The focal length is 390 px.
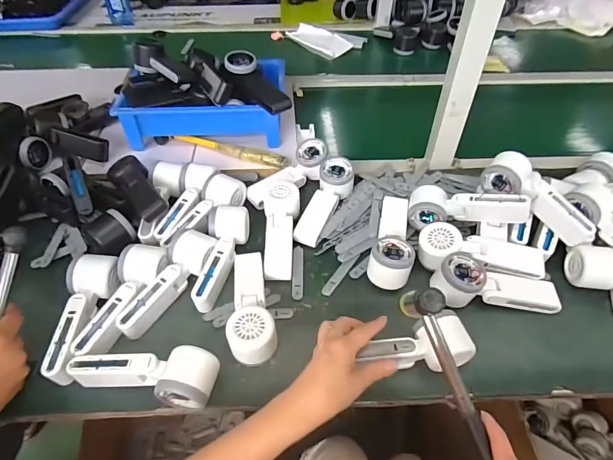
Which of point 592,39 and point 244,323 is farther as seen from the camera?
point 592,39

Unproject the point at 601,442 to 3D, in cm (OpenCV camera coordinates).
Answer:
(62.7, 45.3, 82.1)

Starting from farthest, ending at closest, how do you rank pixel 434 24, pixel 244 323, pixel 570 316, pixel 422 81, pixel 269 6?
pixel 269 6, pixel 434 24, pixel 422 81, pixel 570 316, pixel 244 323

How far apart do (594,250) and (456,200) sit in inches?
7.40

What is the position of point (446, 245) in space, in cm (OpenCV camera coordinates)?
(19.3, 2.2, 53.2)

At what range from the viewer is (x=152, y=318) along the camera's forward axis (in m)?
0.514

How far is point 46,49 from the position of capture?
1260 millimetres

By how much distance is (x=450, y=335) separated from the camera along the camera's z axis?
450 millimetres

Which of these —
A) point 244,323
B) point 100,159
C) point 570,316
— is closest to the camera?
point 244,323

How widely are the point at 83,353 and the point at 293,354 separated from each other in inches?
9.84

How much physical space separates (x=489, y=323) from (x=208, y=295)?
366 millimetres

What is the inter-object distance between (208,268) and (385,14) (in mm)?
1027

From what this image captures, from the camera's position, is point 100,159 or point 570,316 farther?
point 100,159

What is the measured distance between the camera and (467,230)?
614 mm

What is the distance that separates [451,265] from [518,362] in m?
0.137

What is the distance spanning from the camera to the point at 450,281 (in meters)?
0.494

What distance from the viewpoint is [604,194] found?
55.4 centimetres

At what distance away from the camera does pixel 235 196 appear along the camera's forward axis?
630 millimetres

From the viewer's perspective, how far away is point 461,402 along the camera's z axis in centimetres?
33.0

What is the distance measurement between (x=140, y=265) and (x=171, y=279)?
0.049 meters

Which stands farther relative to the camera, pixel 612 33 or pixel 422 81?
pixel 612 33

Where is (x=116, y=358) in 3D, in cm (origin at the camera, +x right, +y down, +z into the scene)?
(-21.9, 14.7, 44.3)

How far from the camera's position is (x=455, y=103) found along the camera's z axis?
61.8 cm
